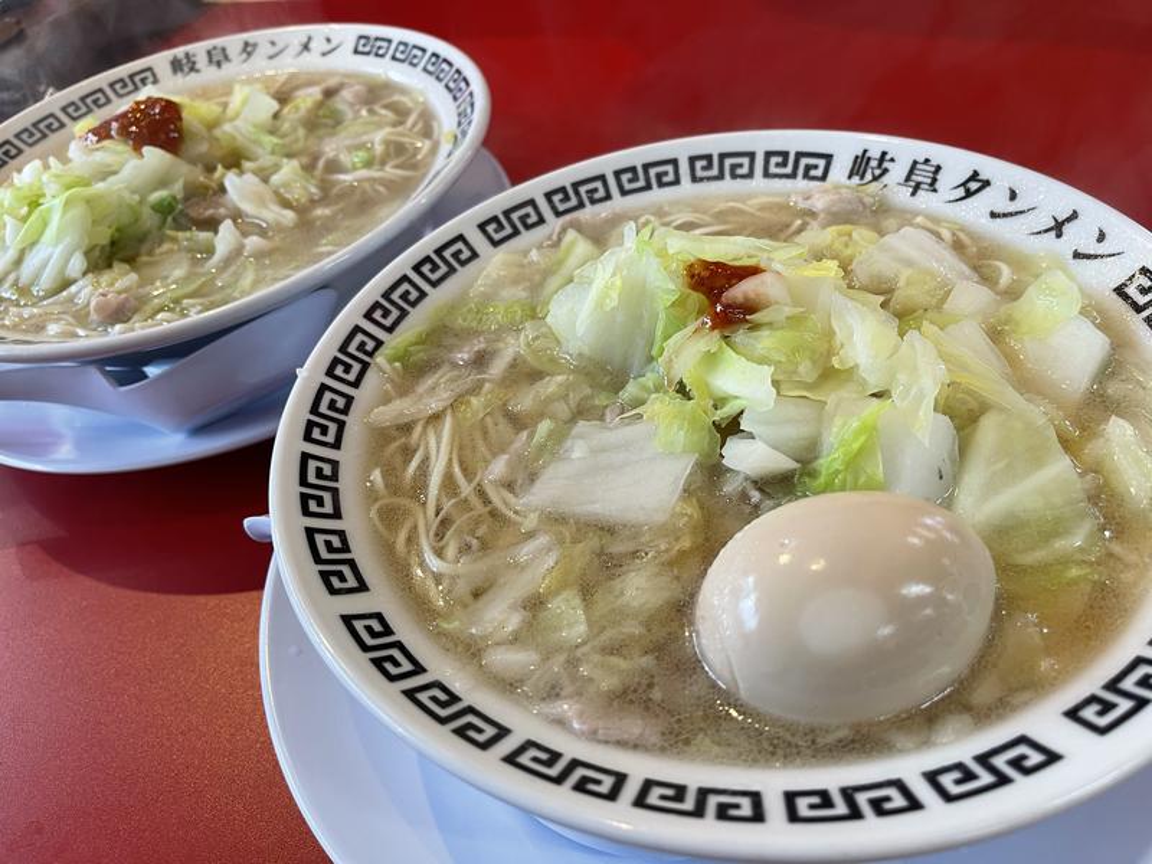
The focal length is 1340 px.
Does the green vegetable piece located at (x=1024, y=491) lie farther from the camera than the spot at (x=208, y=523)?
No

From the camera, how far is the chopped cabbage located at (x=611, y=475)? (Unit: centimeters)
Approx. 29 cm

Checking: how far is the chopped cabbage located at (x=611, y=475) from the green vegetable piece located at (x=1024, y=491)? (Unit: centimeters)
Approx. 8 cm

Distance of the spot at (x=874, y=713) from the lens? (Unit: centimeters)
Approx. 24 cm

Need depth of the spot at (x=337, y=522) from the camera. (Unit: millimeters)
Approx. 276 mm

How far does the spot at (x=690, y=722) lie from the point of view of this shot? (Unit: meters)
Approx. 0.24 m

